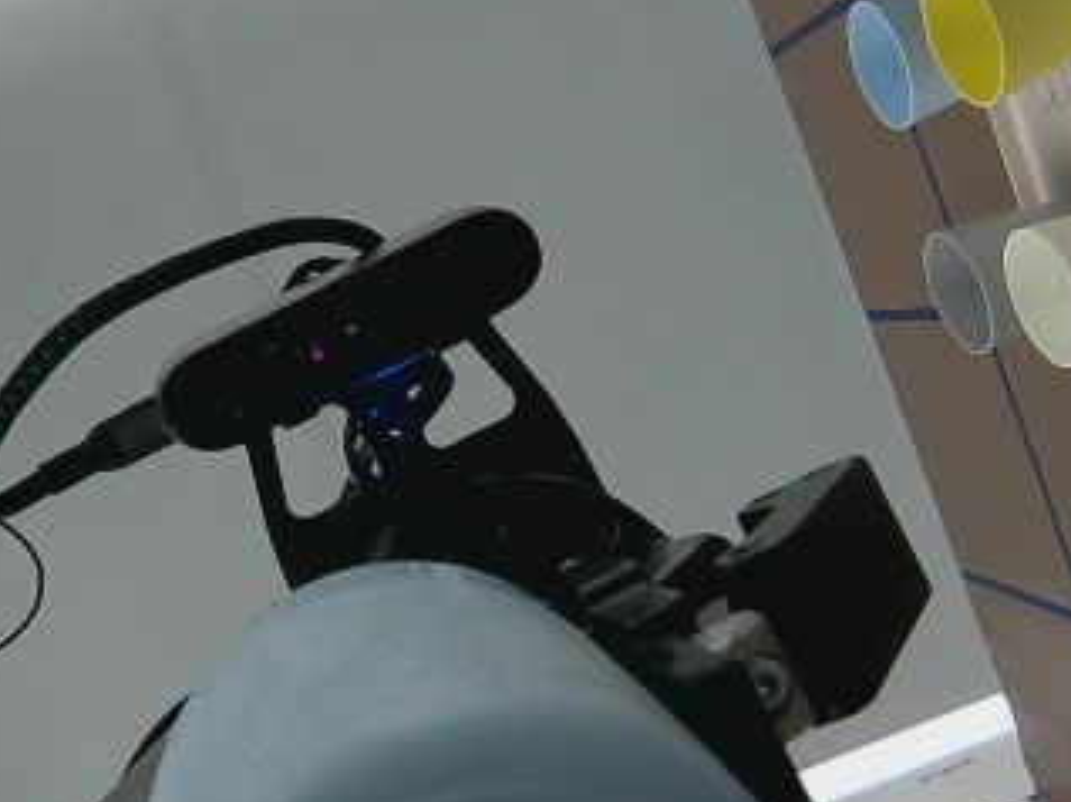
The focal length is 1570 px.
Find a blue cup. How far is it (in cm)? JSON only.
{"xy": [907, 89], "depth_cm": 88.4}
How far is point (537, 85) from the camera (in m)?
2.105
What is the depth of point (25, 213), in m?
2.102
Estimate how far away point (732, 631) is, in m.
0.231
